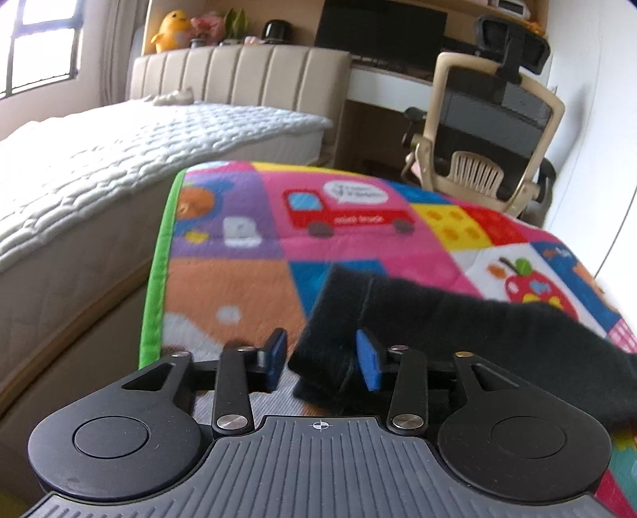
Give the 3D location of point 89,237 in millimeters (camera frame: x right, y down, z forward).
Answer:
(-333, -38, 336)

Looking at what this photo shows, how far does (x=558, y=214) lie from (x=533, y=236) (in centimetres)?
55.5

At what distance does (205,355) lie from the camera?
0.164 m

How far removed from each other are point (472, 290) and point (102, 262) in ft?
1.650

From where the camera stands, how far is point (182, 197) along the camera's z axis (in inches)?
11.79

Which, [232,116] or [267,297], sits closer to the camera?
[267,297]

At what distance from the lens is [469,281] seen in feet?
0.960

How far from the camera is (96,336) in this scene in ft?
1.253

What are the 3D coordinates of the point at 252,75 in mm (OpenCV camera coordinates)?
(-316, -875, 1166)

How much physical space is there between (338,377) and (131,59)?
2775 mm

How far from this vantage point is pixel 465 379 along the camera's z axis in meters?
0.076

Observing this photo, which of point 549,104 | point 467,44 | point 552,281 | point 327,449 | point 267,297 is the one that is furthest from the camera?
point 467,44

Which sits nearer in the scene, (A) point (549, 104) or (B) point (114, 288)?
(B) point (114, 288)

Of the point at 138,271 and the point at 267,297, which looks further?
the point at 138,271

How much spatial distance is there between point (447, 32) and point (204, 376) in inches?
69.87

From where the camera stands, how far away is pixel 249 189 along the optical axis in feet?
1.107

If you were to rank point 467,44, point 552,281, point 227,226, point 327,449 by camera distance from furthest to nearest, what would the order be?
point 467,44 → point 552,281 → point 227,226 → point 327,449

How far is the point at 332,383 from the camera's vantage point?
142 millimetres

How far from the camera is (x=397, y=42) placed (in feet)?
3.992

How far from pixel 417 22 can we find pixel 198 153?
1420 mm

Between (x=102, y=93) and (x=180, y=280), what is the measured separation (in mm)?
2744

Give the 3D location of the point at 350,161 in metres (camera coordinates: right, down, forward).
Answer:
(0.169, -0.562, 1.580)

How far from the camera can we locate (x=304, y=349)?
0.489ft
